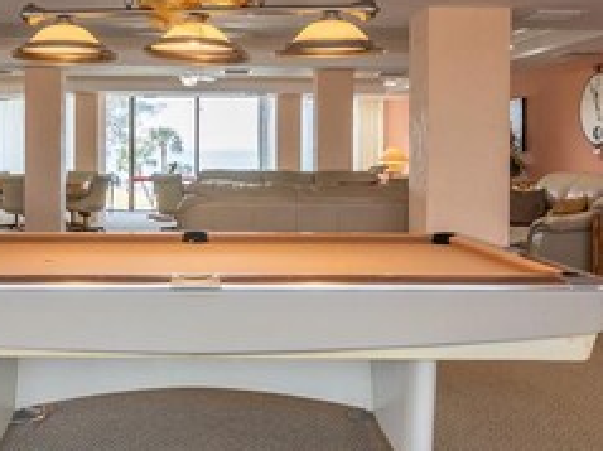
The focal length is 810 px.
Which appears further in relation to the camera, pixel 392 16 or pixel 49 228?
pixel 49 228

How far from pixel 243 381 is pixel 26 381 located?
880 mm

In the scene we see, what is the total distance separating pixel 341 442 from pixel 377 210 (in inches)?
134

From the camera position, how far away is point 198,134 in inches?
653

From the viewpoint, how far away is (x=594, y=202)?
7.08 m

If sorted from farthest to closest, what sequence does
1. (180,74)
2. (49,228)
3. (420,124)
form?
(180,74)
(49,228)
(420,124)

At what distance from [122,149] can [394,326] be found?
1471 cm

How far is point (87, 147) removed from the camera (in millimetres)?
14130

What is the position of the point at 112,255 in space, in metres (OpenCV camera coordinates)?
(-0.77, 0.12, 3.23)

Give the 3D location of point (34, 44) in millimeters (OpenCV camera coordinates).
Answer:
(-1128, -762, 3264)

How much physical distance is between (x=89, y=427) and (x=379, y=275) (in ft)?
5.27

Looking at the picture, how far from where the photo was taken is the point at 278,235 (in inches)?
148

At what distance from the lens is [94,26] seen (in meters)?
6.95

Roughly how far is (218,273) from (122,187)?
1431cm

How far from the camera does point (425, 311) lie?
2539 millimetres

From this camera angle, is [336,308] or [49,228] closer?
[336,308]

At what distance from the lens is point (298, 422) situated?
3706 millimetres

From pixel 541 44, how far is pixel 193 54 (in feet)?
18.1

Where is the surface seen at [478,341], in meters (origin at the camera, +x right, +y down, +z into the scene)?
(0.52, 0.34, 2.60)

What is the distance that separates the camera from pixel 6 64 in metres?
9.83

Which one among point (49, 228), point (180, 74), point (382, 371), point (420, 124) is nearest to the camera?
point (382, 371)

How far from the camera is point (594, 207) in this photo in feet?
22.7

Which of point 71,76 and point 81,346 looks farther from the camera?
point 71,76
